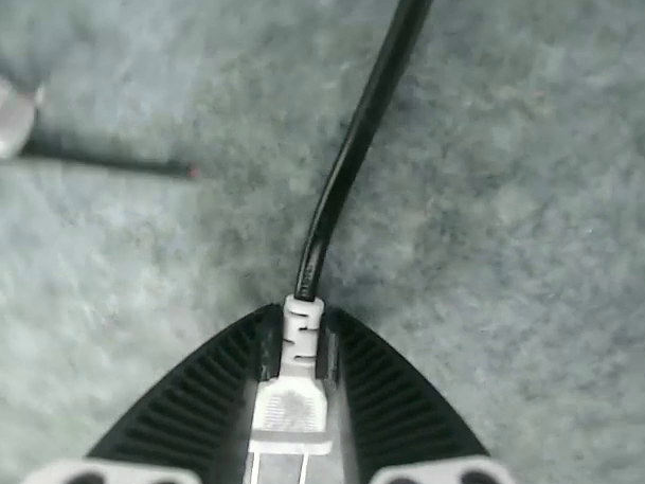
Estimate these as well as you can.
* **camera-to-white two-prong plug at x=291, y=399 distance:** 12.0 cm
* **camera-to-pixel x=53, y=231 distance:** 12.1 cm
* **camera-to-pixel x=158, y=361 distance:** 13.2 cm
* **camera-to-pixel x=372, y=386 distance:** 9.7 cm
